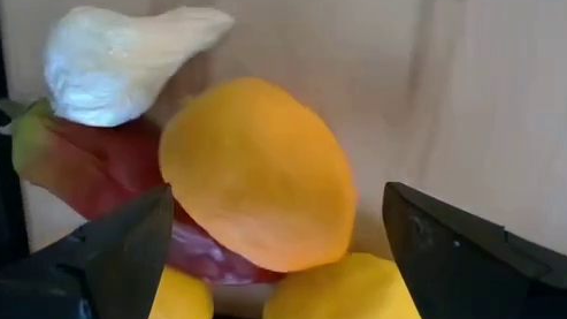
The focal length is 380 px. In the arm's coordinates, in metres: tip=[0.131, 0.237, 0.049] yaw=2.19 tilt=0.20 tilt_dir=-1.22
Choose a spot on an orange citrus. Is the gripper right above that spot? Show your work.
Orange citrus: at (261, 175)
Spot straight below the gripper: (288, 190)
Offset right in the image ≈ -0.008 m
Offset up in the image ≈ 0.004 m
Image right, in the arm's axes = (cos(yaw), sin(yaw)) = (cos(2.19), sin(2.19)) = (-0.580, 0.814)
Image up, in the arm's axes = (-sin(yaw), cos(yaw)) = (-0.814, -0.580)
Move = offset right × image right + offset up × image up = -0.008 × (-0.580, 0.814) + 0.004 × (-0.814, -0.580) = (0.001, -0.009) m
Target = tip + move = (0.131, 0.237) + (0.001, -0.009) = (0.132, 0.228) m
Length of the move = √(0.001² + (-0.009)²) = 0.009 m
Lined up (within 0.02 m)? 0.009 < 0.02, so yes
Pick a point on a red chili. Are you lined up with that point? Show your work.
Red chili: at (102, 175)
Spot straight below the gripper: (288, 190)
Offset right in the image ≈ -0.067 m
Offset up in the image ≈ -0.005 m (as if seen from straight overhead; perspective puts the point's pixel above the landing spot)
Image right, in the arm's axes = (cos(yaw), sin(yaw)) = (cos(2.19), sin(2.19)) = (-0.580, 0.814)
Image up, in the arm's axes = (-sin(yaw), cos(yaw)) = (-0.814, -0.580)
Move = offset right × image right + offset up × image up = -0.067 × (-0.580, 0.814) + (-0.005) × (-0.814, -0.580) = (0.043, -0.052) m
Target = tip + move = (0.131, 0.237) + (0.043, -0.052) = (0.174, 0.185) m
Length of the move = √(0.043² + (-0.052)²) = 0.067 m
Lined up (within 0.02 m)? 0.067 ≥ 0.02, so no
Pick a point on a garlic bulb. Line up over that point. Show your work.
Garlic bulb: at (119, 61)
Spot straight below the gripper: (288, 190)
Offset right in the image ≈ -0.056 m
Offset up in the image ≈ 0.036 m
Image right, in the arm's axes = (cos(yaw), sin(yaw)) = (cos(2.19), sin(2.19)) = (-0.580, 0.814)
Image up, in the arm's axes = (-sin(yaw), cos(yaw)) = (-0.814, -0.580)
Move = offset right × image right + offset up × image up = -0.056 × (-0.580, 0.814) + 0.036 × (-0.814, -0.580) = (0.003, -0.066) m
Target = tip + move = (0.131, 0.237) + (0.003, -0.066) = (0.134, 0.171) m
Length of the move = √(0.003² + (-0.066)²) = 0.066 m
Lined up to begin with (within 0.02 m)? 0.066 ≥ 0.02, so no
